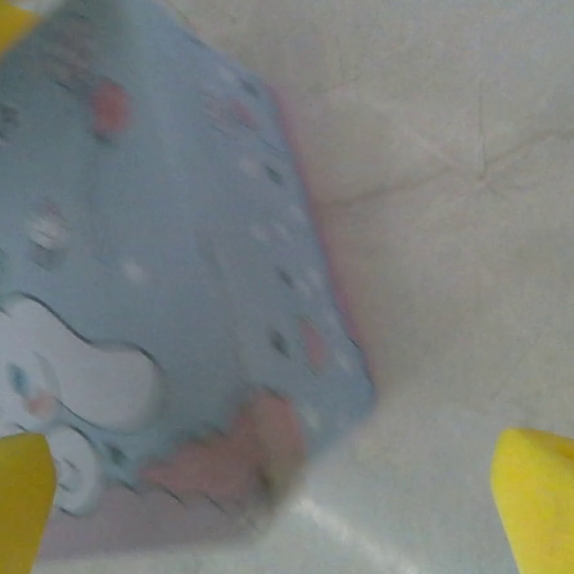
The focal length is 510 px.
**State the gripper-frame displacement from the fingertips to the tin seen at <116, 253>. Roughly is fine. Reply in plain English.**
3 cm to the left, 3 cm up and 3 cm forward, gripper frame.

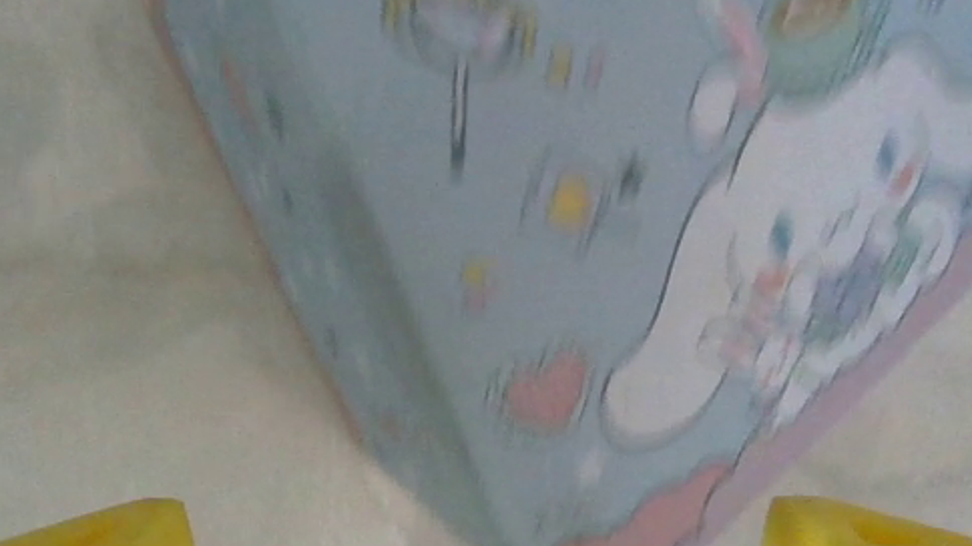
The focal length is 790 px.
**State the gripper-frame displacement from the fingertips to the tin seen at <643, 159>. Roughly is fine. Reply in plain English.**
3 cm to the right, 3 cm up and 5 cm forward, gripper frame.

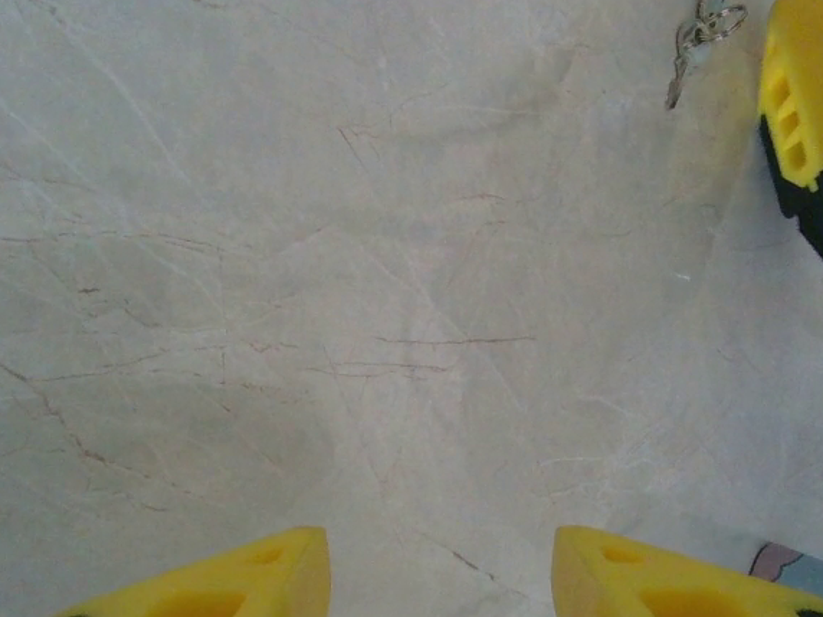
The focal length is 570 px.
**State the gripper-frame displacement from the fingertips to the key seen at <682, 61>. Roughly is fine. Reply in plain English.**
8 cm to the right, 7 cm up and 13 cm forward, gripper frame.

